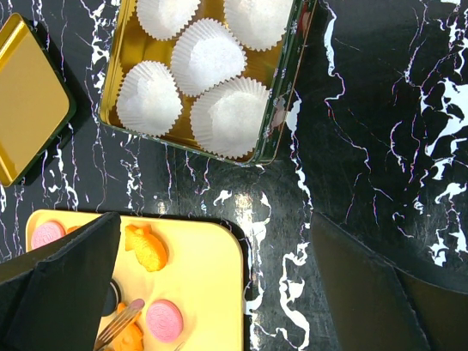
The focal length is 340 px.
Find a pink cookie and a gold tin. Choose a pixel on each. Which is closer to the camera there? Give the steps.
Pink cookie: pixel (164, 319), depth ≈ 36.1 cm
Gold tin: pixel (279, 135), depth ≈ 30.0 cm
Comparison: 30.0 < 36.1
Closer to the camera: gold tin
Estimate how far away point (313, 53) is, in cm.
29.3
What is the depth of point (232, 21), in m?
0.29
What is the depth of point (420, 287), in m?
0.07
